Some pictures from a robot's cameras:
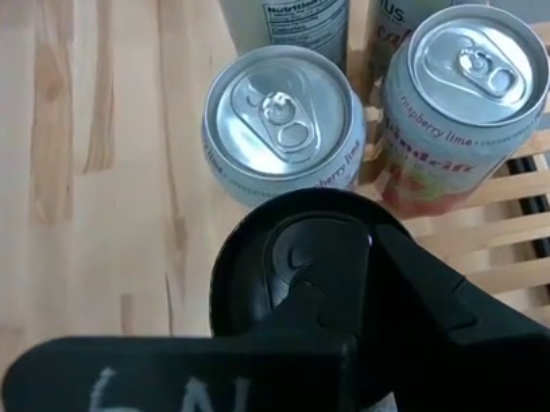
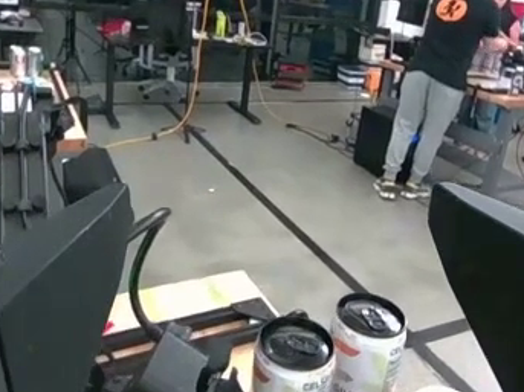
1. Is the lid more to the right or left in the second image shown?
right
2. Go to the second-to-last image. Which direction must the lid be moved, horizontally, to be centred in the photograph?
left
